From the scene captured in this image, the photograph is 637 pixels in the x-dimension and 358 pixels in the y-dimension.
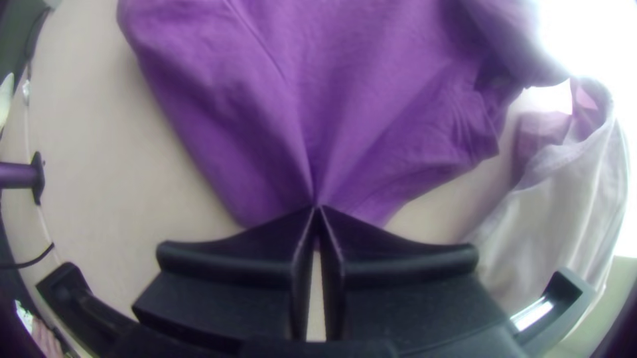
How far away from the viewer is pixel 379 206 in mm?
134

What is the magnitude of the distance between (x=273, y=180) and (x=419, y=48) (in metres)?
0.144

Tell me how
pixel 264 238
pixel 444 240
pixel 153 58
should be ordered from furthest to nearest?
pixel 444 240, pixel 153 58, pixel 264 238

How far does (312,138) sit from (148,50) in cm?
13.4

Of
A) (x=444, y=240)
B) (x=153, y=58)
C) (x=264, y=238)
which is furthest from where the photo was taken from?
(x=444, y=240)

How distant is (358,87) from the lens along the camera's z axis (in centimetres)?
13.5

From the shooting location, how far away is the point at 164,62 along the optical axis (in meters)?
0.118

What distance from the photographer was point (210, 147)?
0.124 m

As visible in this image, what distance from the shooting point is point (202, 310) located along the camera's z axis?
0.094 feet

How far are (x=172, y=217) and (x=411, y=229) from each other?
15.9cm

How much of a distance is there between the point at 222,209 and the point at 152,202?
0.054 m

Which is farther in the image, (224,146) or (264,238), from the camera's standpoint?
(224,146)

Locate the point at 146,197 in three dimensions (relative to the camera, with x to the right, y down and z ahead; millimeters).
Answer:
(-117, 31, 120)

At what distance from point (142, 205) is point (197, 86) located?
3.57 inches

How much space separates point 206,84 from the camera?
12.0cm

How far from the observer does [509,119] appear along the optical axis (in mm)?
158

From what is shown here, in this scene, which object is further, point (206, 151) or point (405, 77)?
point (405, 77)

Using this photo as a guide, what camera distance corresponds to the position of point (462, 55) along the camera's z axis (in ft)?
0.517

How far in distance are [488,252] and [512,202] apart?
3.8 cm

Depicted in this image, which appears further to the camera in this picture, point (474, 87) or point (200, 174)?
point (474, 87)

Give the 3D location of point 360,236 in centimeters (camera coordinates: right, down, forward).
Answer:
(1.2, 2.4, 6.2)

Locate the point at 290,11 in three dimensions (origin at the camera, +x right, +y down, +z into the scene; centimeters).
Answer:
(-2.0, -9.8, 13.7)

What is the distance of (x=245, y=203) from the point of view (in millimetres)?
124
